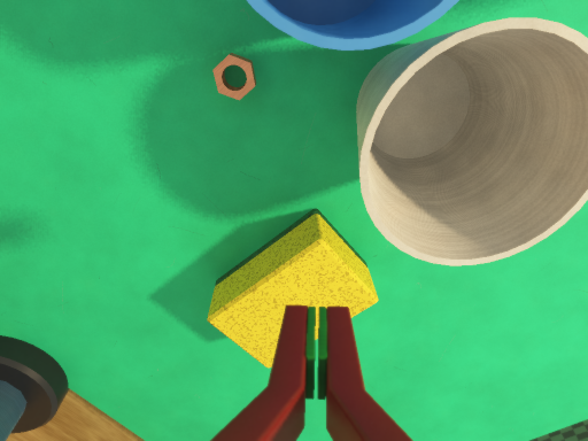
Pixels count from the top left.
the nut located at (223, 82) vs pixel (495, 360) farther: pixel (495, 360)
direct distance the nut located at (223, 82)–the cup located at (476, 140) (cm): 13.4
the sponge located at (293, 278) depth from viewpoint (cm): 22.0
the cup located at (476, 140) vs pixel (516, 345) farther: pixel (516, 345)
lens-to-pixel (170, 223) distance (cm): 24.6
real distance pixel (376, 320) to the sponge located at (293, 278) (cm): 10.3
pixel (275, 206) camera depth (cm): 24.2
